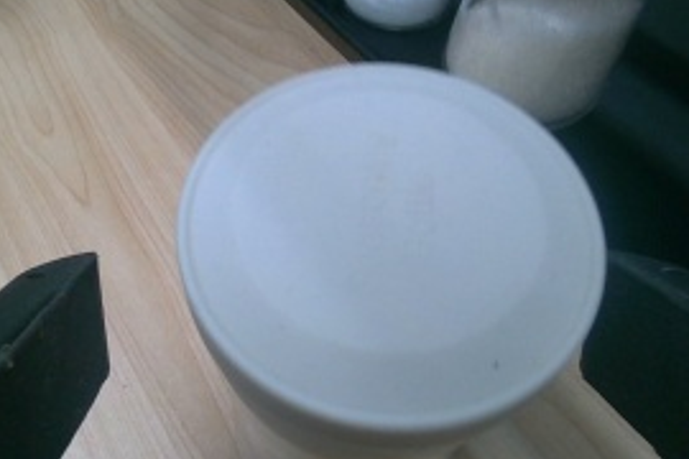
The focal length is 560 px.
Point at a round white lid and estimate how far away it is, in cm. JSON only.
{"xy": [394, 256], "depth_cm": 7.0}
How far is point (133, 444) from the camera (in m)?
0.193
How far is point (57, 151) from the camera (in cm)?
26.1
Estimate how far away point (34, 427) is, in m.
0.071
